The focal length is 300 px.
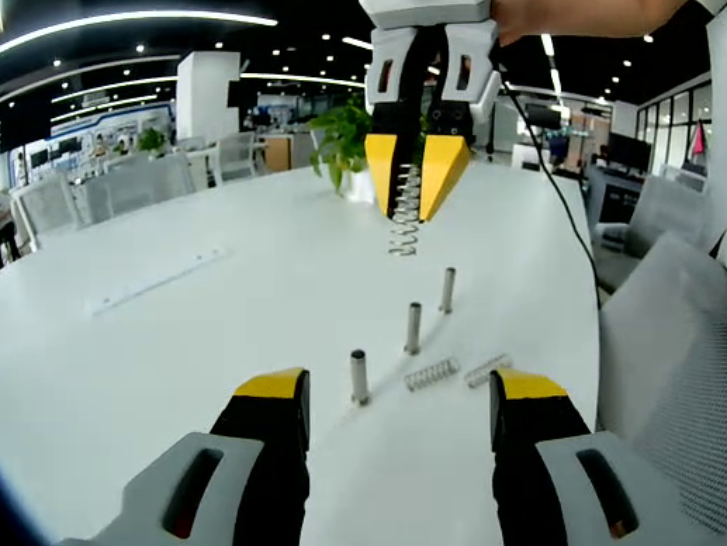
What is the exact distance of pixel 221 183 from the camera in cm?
268.7

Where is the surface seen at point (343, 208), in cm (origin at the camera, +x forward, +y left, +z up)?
(72.6, 5.0, 15.8)

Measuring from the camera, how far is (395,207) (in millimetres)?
167

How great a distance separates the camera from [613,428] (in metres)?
0.181

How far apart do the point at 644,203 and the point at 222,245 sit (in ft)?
6.129

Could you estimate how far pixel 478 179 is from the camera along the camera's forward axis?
115.0 cm

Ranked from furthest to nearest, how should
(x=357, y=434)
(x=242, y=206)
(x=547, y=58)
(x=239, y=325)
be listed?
(x=547, y=58) > (x=242, y=206) > (x=239, y=325) > (x=357, y=434)

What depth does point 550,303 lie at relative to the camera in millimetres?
360

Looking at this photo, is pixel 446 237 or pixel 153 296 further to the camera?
pixel 446 237

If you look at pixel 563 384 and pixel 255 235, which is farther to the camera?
pixel 255 235

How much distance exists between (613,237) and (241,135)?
333.9 centimetres

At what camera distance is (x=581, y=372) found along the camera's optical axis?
0.244 metres

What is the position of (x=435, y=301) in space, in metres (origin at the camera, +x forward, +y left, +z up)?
(0.378, -0.092, -0.038)

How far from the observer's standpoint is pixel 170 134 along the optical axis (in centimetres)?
465.5

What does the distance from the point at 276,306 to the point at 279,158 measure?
4601 millimetres

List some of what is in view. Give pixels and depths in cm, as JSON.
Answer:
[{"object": "pins", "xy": [414, 328], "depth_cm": 27.8}]

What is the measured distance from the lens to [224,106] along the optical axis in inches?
182.77

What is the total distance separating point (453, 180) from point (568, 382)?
0.244 metres
